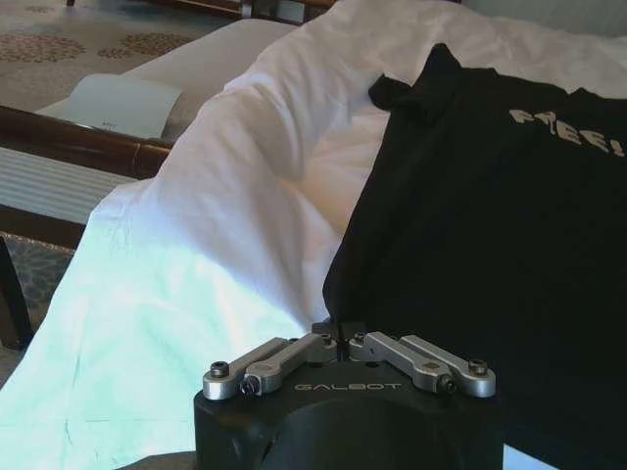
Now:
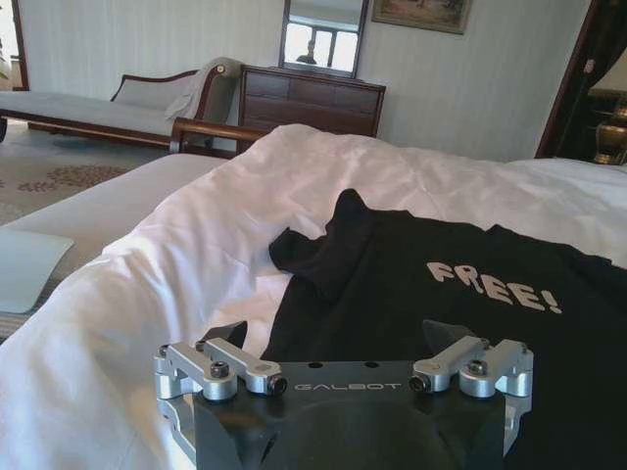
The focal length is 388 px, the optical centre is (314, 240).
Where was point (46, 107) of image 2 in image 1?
out of view
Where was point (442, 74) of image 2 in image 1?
out of view
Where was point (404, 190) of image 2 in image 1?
[490, 57]
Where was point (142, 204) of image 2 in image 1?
[226, 65]
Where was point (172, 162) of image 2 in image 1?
[247, 25]
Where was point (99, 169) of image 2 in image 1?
[168, 38]
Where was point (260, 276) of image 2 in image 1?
[355, 116]
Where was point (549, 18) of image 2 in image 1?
out of view
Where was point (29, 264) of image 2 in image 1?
[151, 107]
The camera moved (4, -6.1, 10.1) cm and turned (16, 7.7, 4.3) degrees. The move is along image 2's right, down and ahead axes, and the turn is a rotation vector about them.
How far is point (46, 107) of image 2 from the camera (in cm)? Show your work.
Match in image 1: out of view, so can't triangulate
Estimated depth: about 296.1 cm
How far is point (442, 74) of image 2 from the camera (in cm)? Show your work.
Match in image 1: out of view, so can't triangulate
Estimated depth: about 342.1 cm
